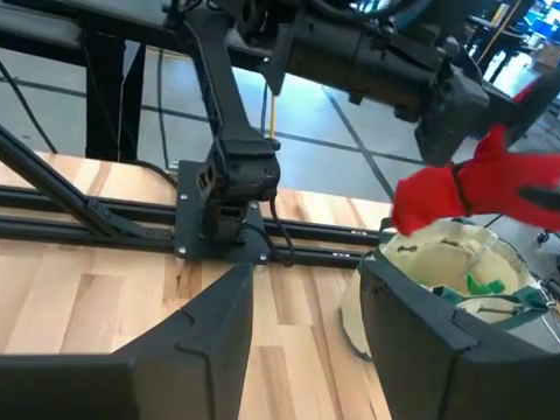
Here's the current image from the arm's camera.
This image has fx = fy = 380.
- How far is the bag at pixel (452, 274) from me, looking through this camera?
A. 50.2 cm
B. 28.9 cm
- A
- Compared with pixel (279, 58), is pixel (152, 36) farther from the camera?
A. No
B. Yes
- B
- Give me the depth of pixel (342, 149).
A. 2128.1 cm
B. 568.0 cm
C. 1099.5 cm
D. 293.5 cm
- D
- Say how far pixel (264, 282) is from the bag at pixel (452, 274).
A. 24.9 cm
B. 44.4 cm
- A
